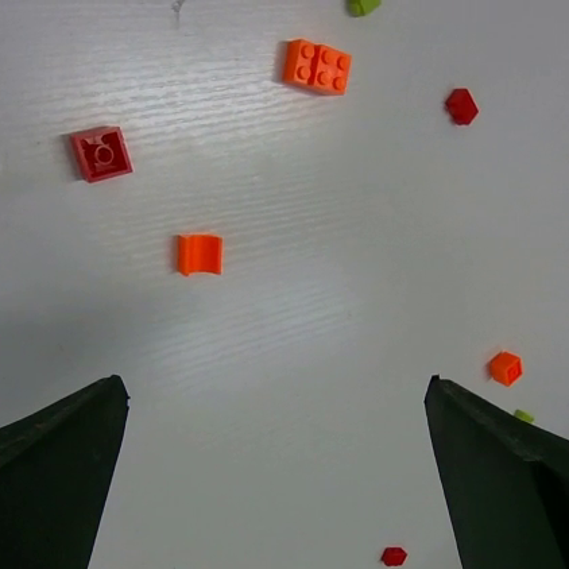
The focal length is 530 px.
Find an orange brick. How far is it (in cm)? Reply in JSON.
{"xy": [318, 65], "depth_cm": 21.3}
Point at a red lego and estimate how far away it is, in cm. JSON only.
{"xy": [101, 151], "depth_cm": 18.7}
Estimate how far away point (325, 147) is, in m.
0.239
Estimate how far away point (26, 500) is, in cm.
9.6
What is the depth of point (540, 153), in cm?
32.1
